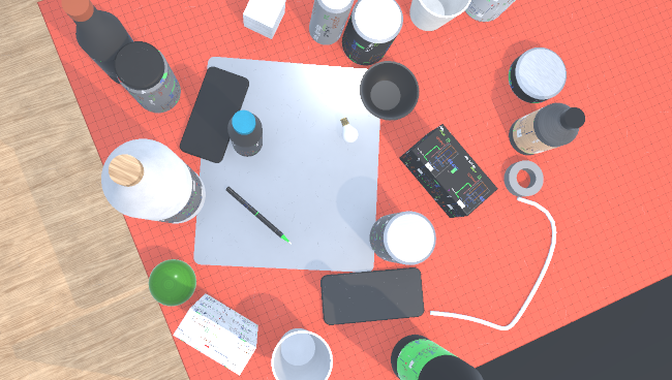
[INFO] Distance (the cube seen at (264, 12), the cup seen at (302, 361)): 528 mm
[INFO] Distance (point (88, 337), point (341, 307)): 1036 mm
[INFO] Distance (point (131, 22), point (635, 306)): 1075 mm
[INFO] Distance (point (378, 208), point (579, 114)): 315 mm
[INFO] point (88, 337) rearward offset from the cube seen at (264, 12): 729 mm
[INFO] camera-to-cup seen at (302, 361) distance: 834 mm
[INFO] point (579, 114) distance from viewpoint: 777 mm
